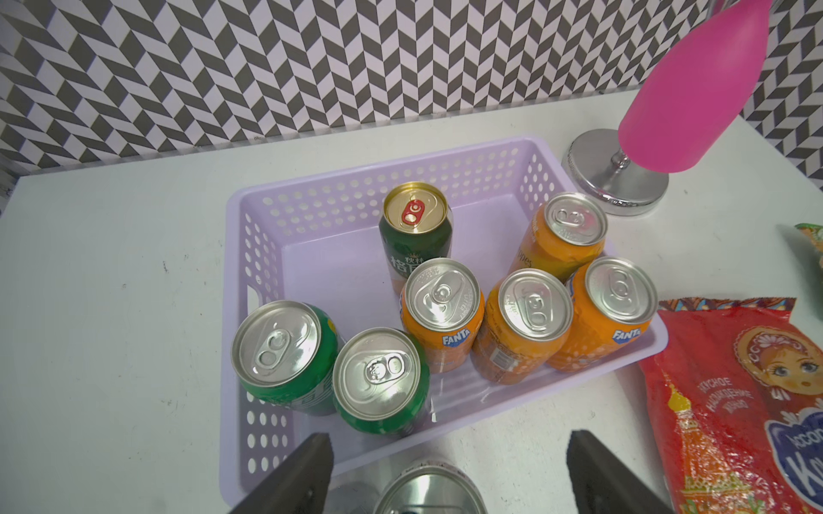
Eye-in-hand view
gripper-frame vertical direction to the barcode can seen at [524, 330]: Down.
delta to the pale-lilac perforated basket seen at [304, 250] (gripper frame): 155 millimetres left / 47 millimetres down / 260 millimetres forward.
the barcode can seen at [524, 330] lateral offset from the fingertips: 63 millimetres right.
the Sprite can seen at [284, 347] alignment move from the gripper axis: 95 millimetres left / 35 millimetres down.
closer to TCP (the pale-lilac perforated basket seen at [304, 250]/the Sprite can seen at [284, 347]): The Sprite can.
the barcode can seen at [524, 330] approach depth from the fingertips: 100 millimetres.
